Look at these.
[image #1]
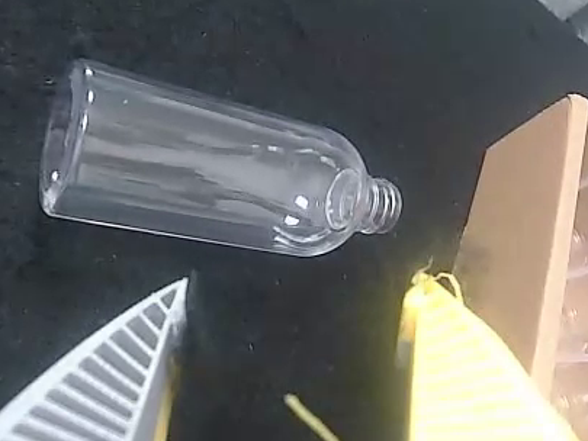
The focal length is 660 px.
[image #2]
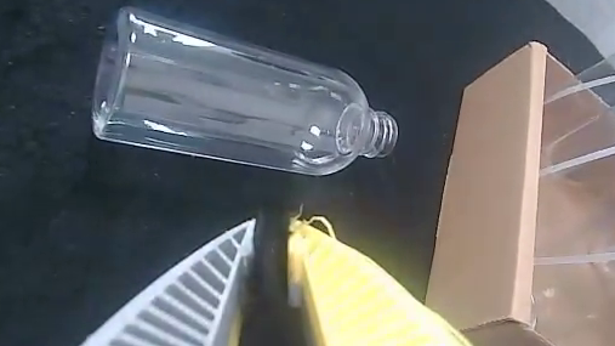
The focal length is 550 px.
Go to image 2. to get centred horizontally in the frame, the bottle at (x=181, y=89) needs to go right.
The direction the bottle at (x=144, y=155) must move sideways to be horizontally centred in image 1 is right.
